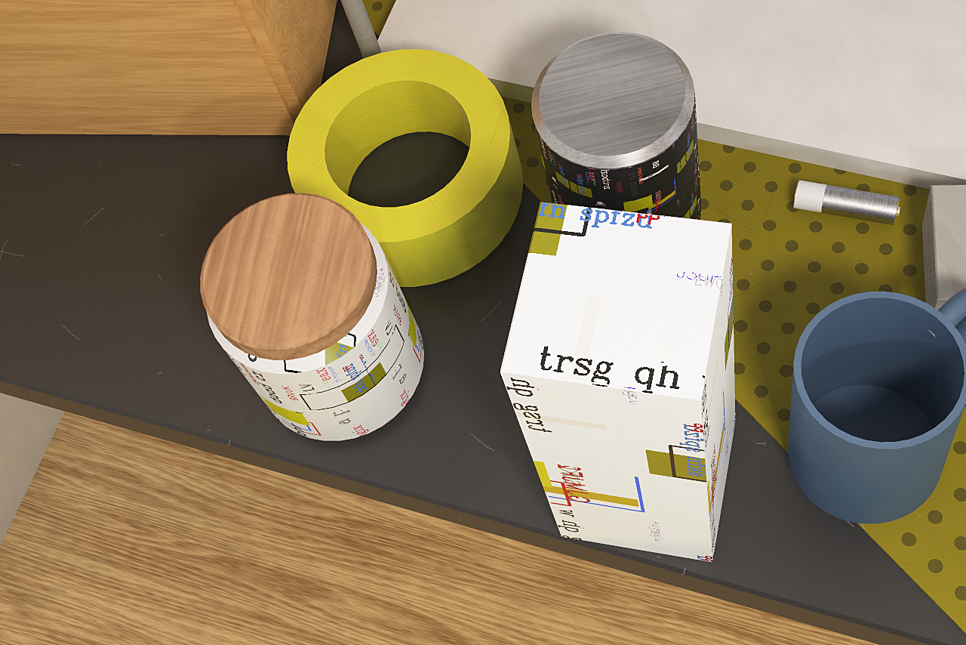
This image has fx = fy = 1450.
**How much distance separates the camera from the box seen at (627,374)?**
about 50.2 cm

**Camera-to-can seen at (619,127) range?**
about 64.3 cm

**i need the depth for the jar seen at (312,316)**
about 63.0 cm

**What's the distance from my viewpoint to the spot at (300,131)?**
about 74.8 cm

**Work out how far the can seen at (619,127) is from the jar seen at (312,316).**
about 15.9 cm

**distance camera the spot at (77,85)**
about 78.5 cm

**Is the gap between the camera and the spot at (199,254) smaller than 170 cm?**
yes

